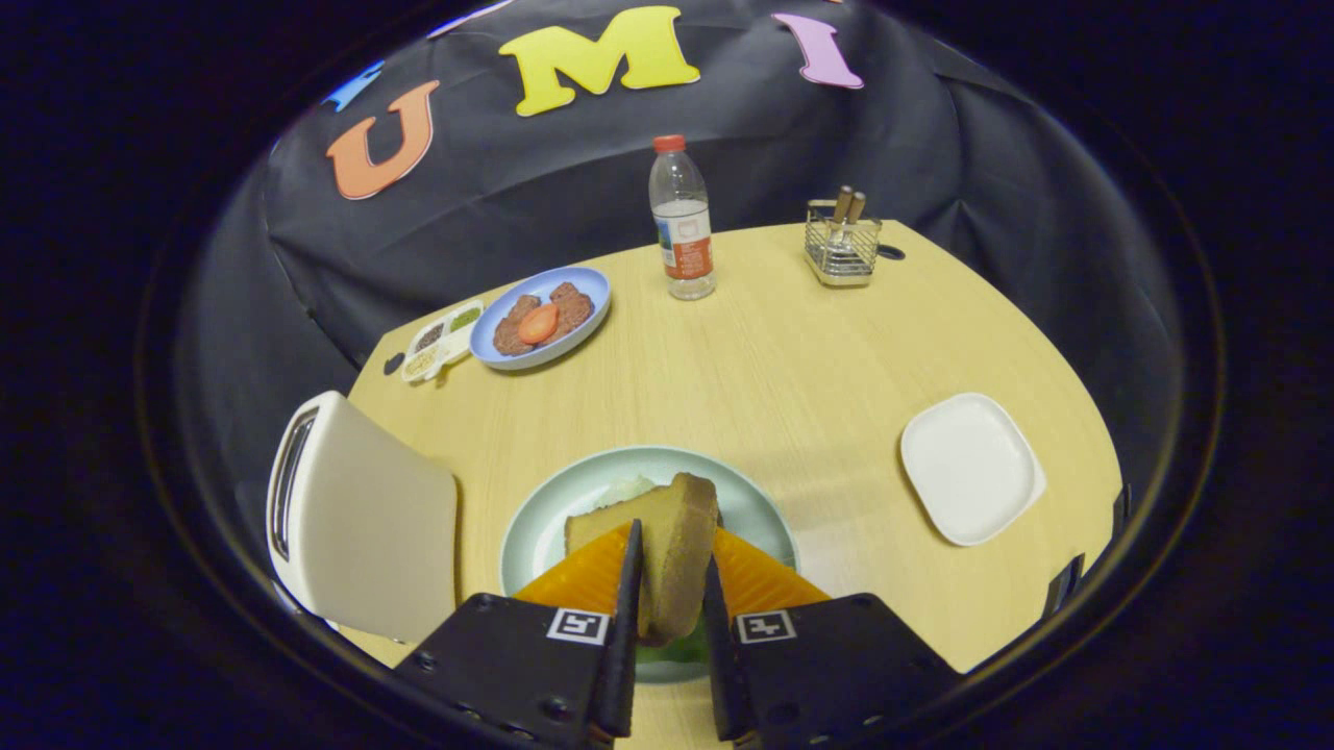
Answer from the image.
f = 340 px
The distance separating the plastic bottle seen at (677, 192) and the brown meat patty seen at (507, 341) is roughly 29.2 cm.
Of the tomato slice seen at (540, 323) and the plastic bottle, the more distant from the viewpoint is the tomato slice.
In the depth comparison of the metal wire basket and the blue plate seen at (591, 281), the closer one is the metal wire basket.
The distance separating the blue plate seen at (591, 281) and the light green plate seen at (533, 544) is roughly 39.5 cm.
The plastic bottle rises 23.4 cm from the table.
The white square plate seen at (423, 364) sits 39.8 cm from the camera.
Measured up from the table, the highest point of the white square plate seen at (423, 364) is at 3.1 cm.
